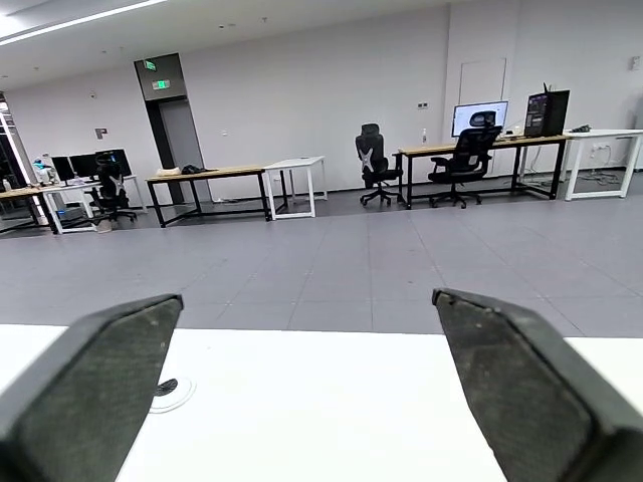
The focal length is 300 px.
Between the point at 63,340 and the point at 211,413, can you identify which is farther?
the point at 211,413

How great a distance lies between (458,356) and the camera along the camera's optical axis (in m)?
0.09

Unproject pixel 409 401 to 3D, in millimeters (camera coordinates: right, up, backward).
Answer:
(91, -129, -298)

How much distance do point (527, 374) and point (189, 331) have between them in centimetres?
46.1

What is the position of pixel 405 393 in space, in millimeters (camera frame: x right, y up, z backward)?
(90, -125, -307)

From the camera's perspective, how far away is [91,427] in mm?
61

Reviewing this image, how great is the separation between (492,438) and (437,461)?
214mm

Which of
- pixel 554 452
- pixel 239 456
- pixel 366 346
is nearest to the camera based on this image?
pixel 554 452

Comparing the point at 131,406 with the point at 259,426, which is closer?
the point at 131,406

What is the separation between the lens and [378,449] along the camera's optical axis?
260 millimetres

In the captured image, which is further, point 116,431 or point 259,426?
point 259,426

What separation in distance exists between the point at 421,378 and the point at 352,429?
9.3cm

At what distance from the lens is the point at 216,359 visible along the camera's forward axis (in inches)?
15.33

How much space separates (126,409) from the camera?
0.07 metres

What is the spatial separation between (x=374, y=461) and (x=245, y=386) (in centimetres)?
16.0

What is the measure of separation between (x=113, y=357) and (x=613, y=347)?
1.444 feet

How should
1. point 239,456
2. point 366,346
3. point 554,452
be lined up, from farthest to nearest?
point 366,346
point 239,456
point 554,452

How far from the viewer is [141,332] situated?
3.01 inches

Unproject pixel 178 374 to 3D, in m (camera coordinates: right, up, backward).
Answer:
(-0.169, -0.129, -0.375)

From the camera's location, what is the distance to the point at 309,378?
343mm

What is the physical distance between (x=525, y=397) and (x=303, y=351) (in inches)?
13.18

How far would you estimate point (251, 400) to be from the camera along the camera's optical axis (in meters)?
0.33

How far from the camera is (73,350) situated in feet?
0.20
